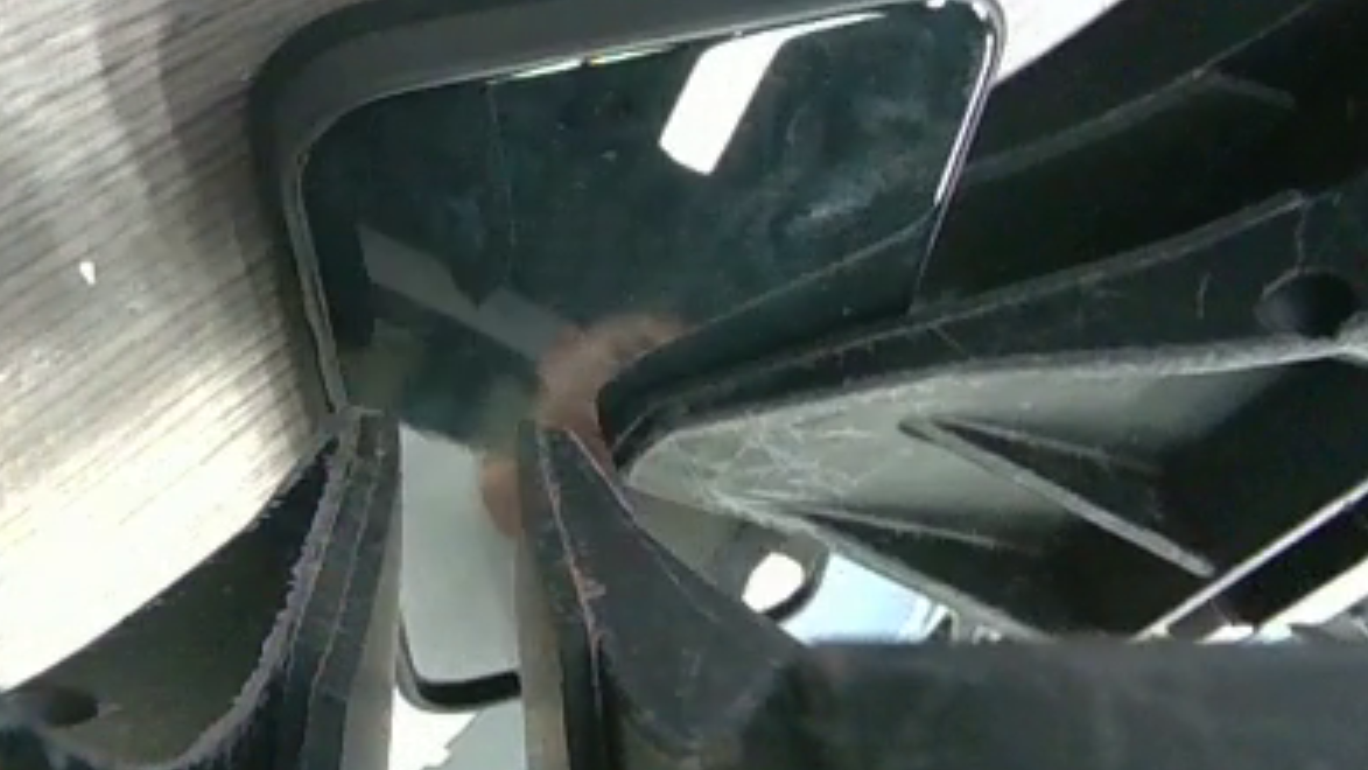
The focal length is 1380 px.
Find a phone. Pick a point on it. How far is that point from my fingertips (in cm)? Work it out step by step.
Where the fingertips would meet: pixel (451, 438), depth ~ 14.9 cm
Phone: pixel (544, 166), depth ~ 14.2 cm
Forward = object depth - fingertip depth = 14.2 - 14.9 = -0.7 cm
Right of the fingertips ~ 1.0 cm
Down from the fingertips ~ -2.9 cm
Total distance = sqrt(forward**2 + right**2 + down**2) = sqrt((-0.7)**2 + 1.0**2 + (-2.9)**2) = 3.1 cm
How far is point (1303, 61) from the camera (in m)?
0.177
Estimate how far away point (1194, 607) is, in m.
0.183
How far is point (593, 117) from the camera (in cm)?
13.9
